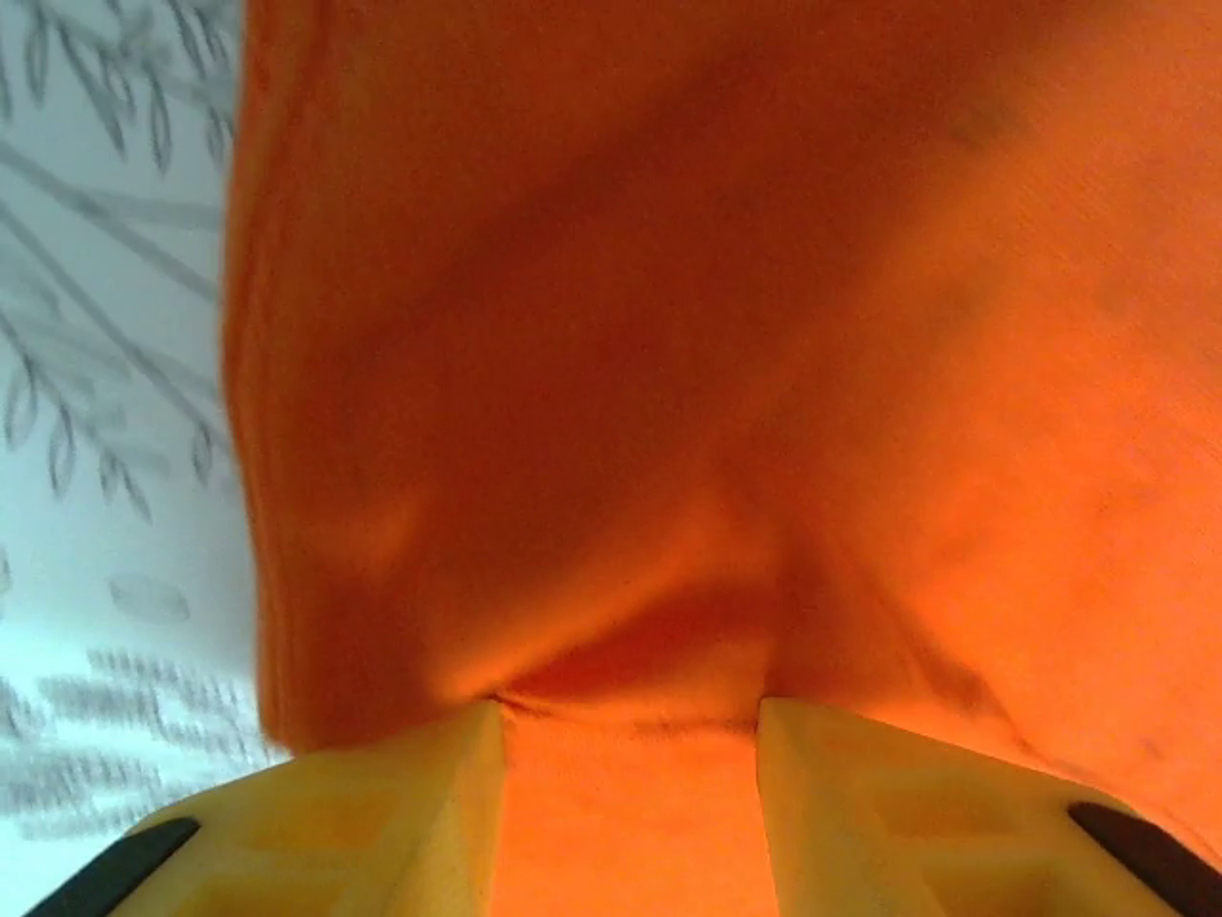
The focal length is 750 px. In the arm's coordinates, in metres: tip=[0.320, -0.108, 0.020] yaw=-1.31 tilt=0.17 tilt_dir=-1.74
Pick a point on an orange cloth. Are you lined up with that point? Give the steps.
Orange cloth: pixel (701, 358)
Where the gripper would land: (629, 719)
Offset right in the image ≈ 0.009 m
Offset up in the image ≈ 0.047 m
Image right, in the arm's axes = (cos(yaw), sin(yaw)) = (cos(-1.31), sin(-1.31)) = (0.258, -0.966)
Image up, in the arm's axes = (-sin(yaw), cos(yaw)) = (0.966, 0.258)
Move = offset right × image right + offset up × image up = 0.009 × (0.258, -0.966) + 0.047 × (0.966, 0.258) = (0.048, 0.003) m
Target = tip + move = (0.320, -0.108) + (0.048, 0.003) = (0.368, -0.105) m
Distance to move = √(0.048² + 0.003²) = 0.048 m
Lined up (within 0.02 m)? 0.048 ≥ 0.02, so no
